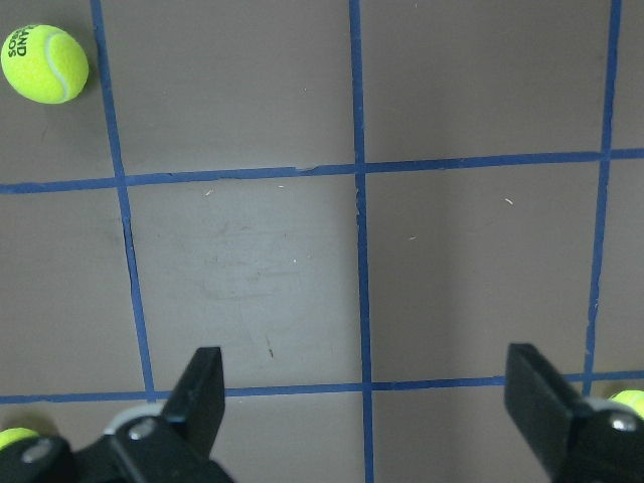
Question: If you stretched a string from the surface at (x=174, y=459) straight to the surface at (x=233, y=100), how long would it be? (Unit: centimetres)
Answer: Somewhere around 40.5 centimeters.

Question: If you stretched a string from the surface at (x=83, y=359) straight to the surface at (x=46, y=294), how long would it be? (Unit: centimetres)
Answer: Somewhere around 8.0 centimeters.

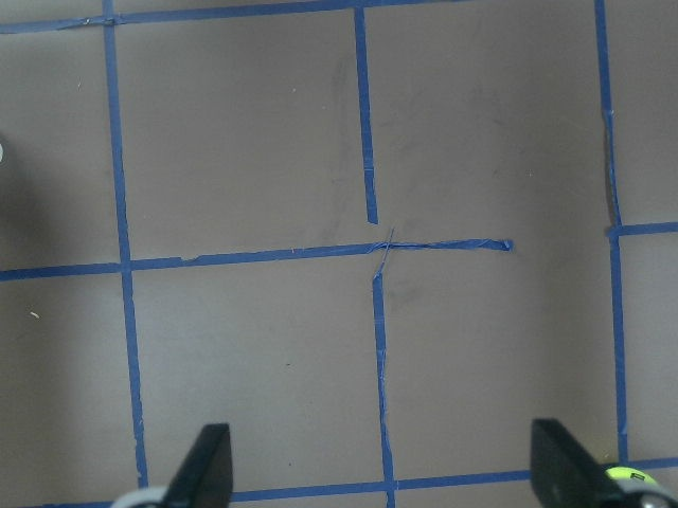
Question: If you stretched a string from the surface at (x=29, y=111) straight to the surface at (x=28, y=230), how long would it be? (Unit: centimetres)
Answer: Somewhere around 11.6 centimeters.

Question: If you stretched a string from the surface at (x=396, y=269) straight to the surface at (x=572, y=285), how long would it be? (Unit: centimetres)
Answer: Somewhere around 17.8 centimeters.

